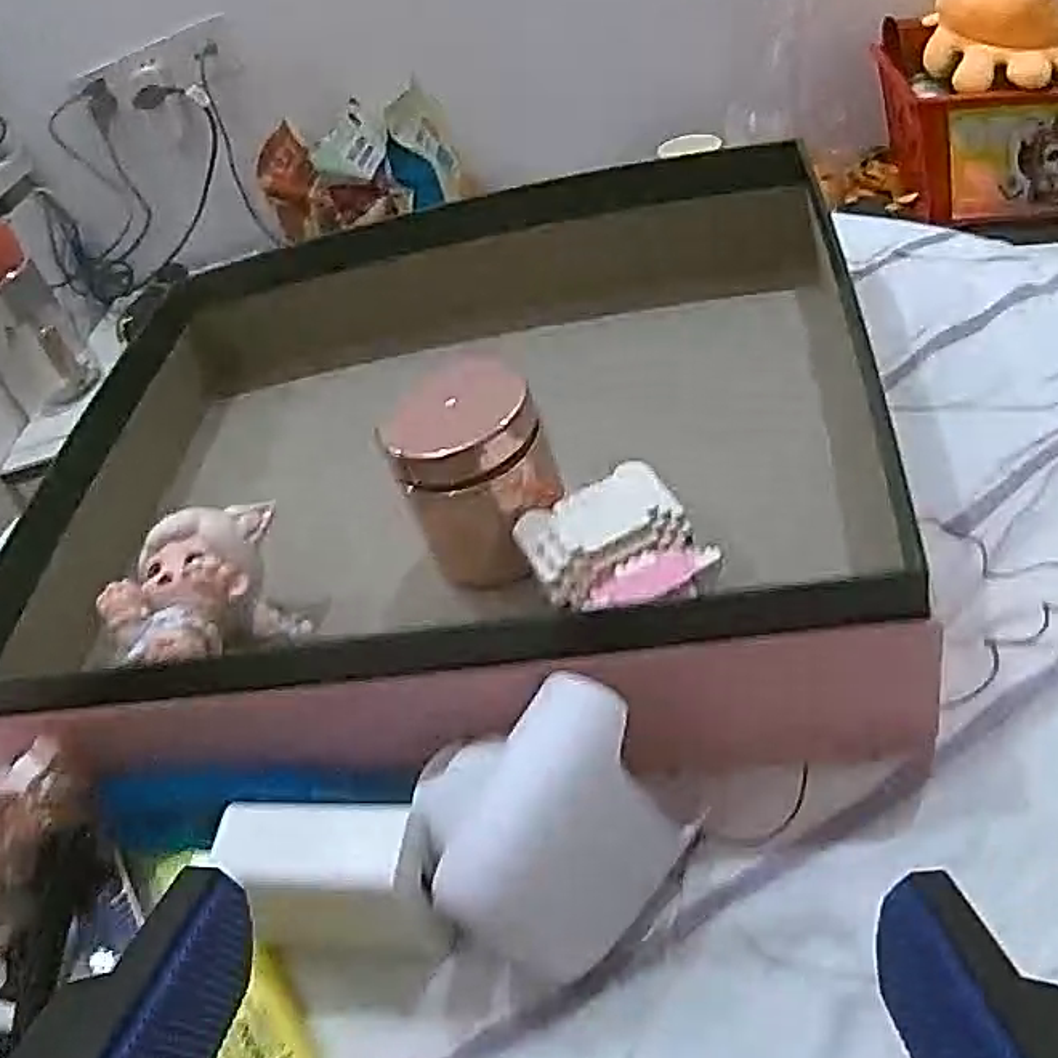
If someone pokes the left side of the rose-gold jar from the camera's perspective, does it slide closer or farther with respect to the doll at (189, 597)?
a. farther
b. closer
Answer: a
In a left-right flipped copy of this picture, which side would the rose-gold jar be on relative to the doll, right or left?
a. left
b. right
Answer: a
